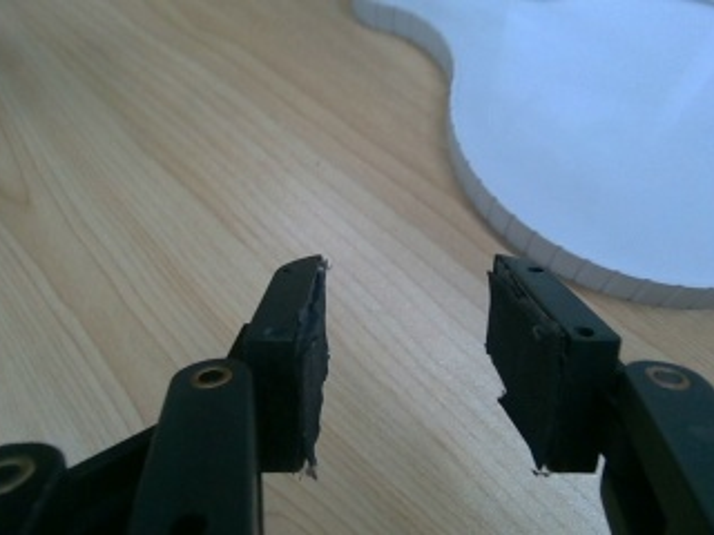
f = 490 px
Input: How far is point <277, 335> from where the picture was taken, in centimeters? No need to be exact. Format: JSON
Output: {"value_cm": 7}
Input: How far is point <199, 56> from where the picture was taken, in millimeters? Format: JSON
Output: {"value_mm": 260}
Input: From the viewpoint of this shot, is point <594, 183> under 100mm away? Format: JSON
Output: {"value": false}
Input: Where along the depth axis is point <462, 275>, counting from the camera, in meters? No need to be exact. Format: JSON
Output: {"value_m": 0.18}
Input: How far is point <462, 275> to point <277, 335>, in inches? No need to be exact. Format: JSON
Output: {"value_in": 5}
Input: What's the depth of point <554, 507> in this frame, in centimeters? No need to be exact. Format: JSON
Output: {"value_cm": 14}
